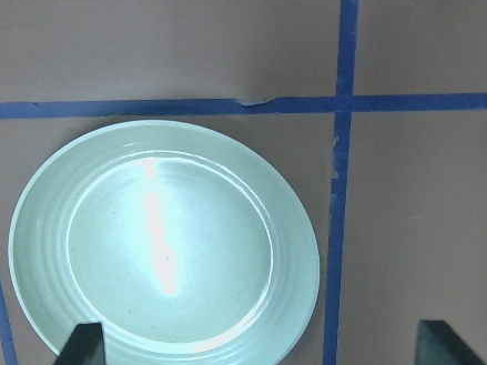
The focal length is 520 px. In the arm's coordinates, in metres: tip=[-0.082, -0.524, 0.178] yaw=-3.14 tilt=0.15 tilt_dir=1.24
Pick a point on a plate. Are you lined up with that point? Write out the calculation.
Plate: at (154, 231)
Spot straight below the gripper: (259, 181)
Error right in the image: about -0.068 m
Error up in the image: about -0.038 m
Image right, in the arm's axes = (cos(yaw), sin(yaw)) = (cos(-3.14), sin(-3.14)) = (-1.000, -0.002)
Image up, in the arm's axes = (-sin(yaw), cos(yaw)) = (0.002, -1.000)
Move = error right * image right + error up * image up = -0.068 * (-1.000, -0.002) + (-0.038) * (0.002, -1.000) = (0.068, 0.038) m
New position = tip + move = (-0.082, -0.524) + (0.068, 0.038) = (-0.014, -0.486) m
Distance to move = sqrt(0.068^2 + 0.038^2) = 0.078 m
Lined up (within 0.02 m)? 0.078 >= 0.02, so no
